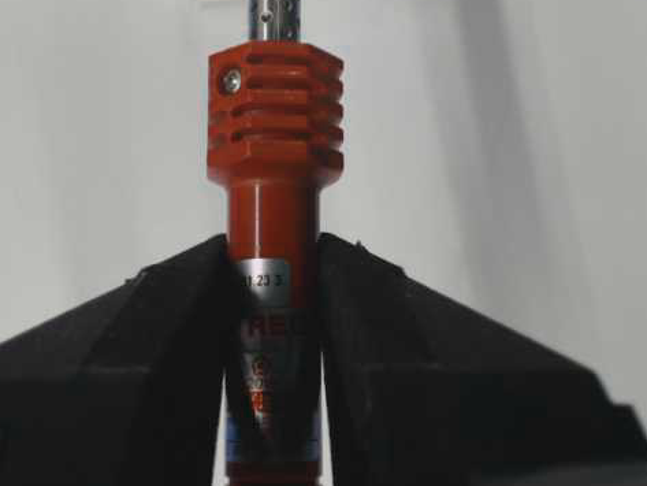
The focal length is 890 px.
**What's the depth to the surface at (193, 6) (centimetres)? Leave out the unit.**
24

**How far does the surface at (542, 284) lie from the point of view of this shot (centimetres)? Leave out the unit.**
25

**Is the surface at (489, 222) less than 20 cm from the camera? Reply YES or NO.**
NO

